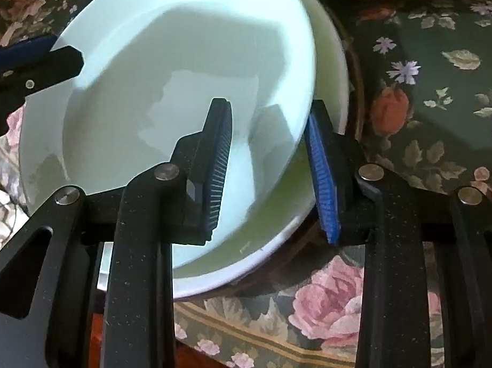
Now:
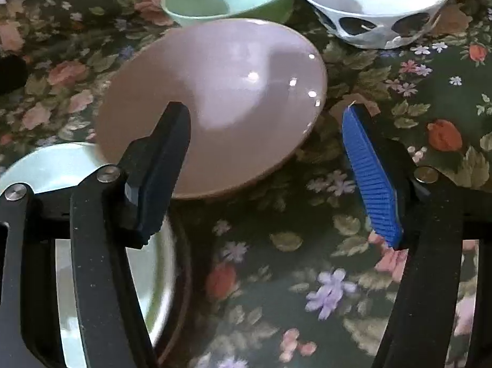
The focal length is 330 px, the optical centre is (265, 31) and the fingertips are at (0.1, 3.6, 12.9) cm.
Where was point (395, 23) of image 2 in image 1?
out of view
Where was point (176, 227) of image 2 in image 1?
[336, 25]
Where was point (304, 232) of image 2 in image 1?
[480, 52]
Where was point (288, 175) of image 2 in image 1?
out of view
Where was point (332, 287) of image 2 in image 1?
out of view
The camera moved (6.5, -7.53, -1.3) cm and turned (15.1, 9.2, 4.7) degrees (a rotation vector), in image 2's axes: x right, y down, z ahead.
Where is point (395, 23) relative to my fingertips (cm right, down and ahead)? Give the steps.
Match in image 1: out of view, so can't triangulate
Depth ≈ 23.3 cm
Right of the camera ≈ 9.7 cm
Down from the camera ≈ -0.6 cm
Offset = (right, down, depth) − fingertips = (9.7, -0.6, 23.3) − (0.1, 3.6, 12.9) = (9.6, -4.2, 10.4) cm
Is that point where the fingertips would close? no
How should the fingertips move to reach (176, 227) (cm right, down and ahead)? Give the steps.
Match in image 1: (336, 25)
Lens distortion: too large to triangulate
Depth ≈ 16.6 cm
Right of the camera ≈ -5.3 cm
Down from the camera ≈ 11.7 cm
Offset = (right, down, depth) − fingertips = (-5.3, 11.7, 16.6) − (0.1, 3.6, 12.9) = (-5.4, 8.1, 3.7) cm
Is that point where the fingertips would close? no
